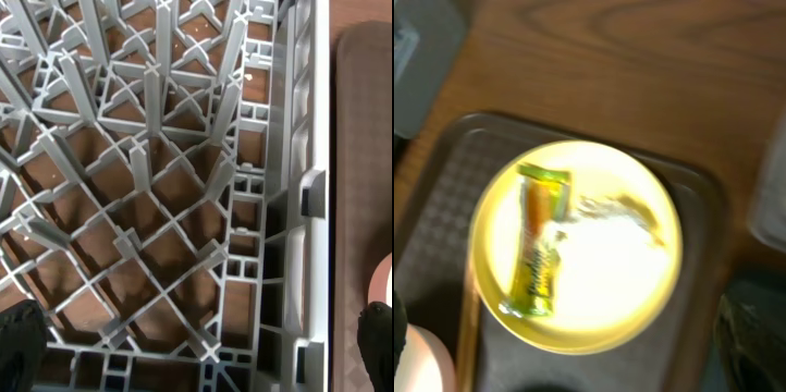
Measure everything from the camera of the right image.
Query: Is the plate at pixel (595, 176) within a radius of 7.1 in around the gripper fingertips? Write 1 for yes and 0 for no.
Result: 0
